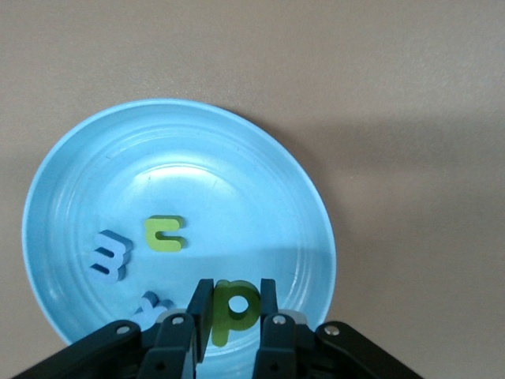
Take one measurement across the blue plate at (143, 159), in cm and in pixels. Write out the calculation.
Physical size: about 18.7 cm
Edge pixels: (23, 226), (324, 207)
Size in pixels = sqrt((324 - 23)^2 + (226 - 207)^2) = 302 px
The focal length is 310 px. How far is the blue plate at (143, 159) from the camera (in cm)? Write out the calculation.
Depth = focal length * physical size / size in pixels = 310 * 18.7 / 302 = 19.2 cm
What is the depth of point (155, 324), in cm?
12.4
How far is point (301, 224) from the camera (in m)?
0.191
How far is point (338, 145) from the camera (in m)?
0.192
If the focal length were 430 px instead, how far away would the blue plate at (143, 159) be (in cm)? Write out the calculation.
Depth = focal length * physical size / size in pixels = 430 * 18.7 / 302 = 26.6 cm
